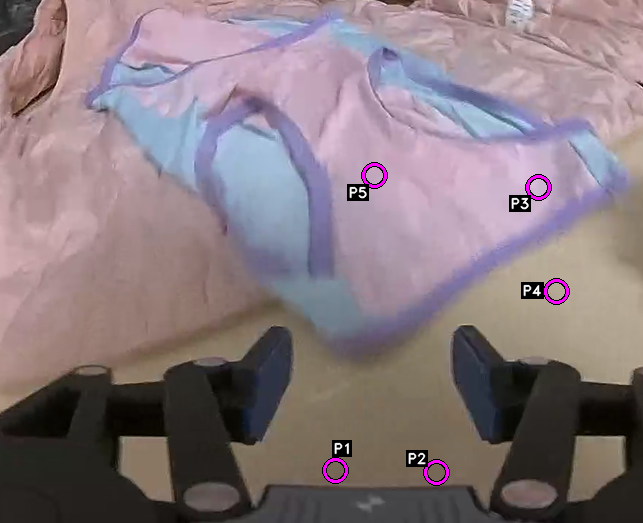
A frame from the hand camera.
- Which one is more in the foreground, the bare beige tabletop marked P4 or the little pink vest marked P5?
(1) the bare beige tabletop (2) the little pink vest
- 1
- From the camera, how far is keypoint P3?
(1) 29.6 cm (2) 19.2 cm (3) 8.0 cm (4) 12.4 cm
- 1
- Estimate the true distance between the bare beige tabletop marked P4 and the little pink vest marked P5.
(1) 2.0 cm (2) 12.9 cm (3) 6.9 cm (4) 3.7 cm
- 2
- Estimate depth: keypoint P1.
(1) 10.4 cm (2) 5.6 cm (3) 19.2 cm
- 3
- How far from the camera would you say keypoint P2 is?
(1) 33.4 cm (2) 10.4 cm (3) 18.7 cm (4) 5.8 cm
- 3
